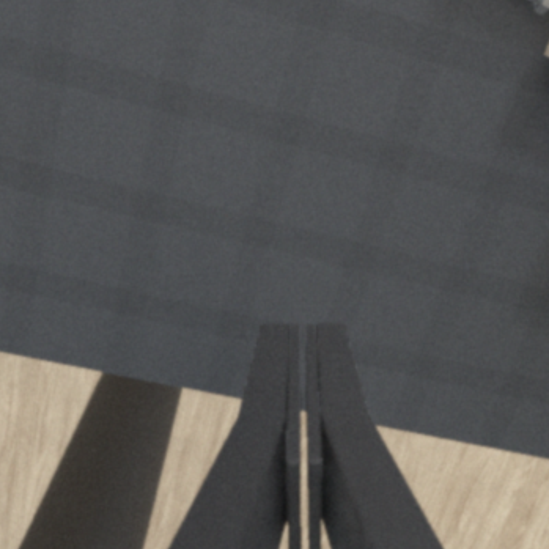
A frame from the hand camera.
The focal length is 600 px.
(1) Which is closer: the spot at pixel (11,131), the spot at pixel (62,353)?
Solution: Comparing how far the spot at pixel (11,131) and the spot at pixel (62,353) are from the camera, the nearer is the spot at pixel (11,131).
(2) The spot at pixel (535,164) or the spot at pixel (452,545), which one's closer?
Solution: The nearer to the camera, of the spot at pixel (452,545) and the spot at pixel (535,164), is the spot at pixel (535,164).
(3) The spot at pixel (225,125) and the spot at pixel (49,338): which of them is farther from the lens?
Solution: Of the spot at pixel (225,125) and the spot at pixel (49,338), the camera is farther from the spot at pixel (49,338).
